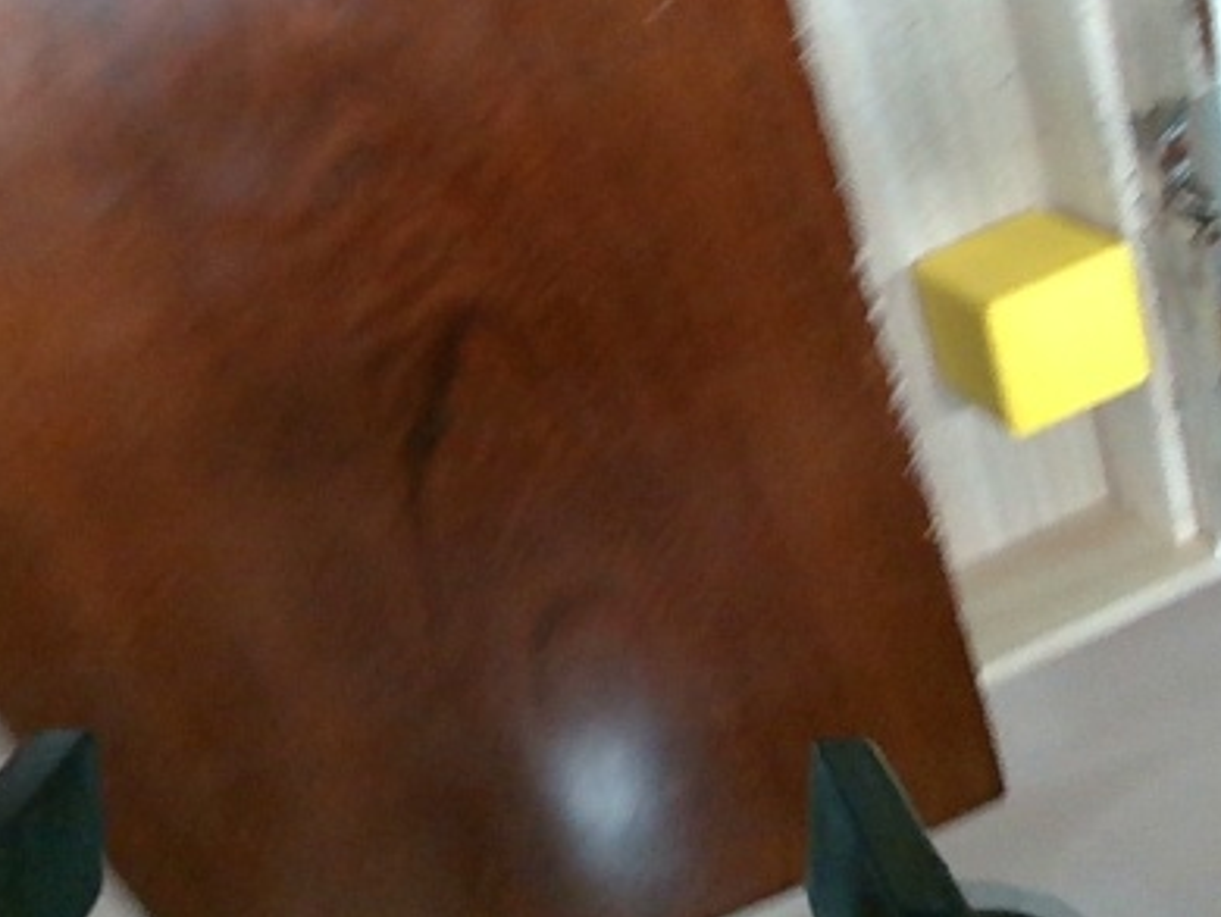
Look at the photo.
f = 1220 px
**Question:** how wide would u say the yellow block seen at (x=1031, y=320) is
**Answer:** roughly 0.07 meters

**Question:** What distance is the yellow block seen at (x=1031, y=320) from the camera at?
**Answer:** 0.37 meters.

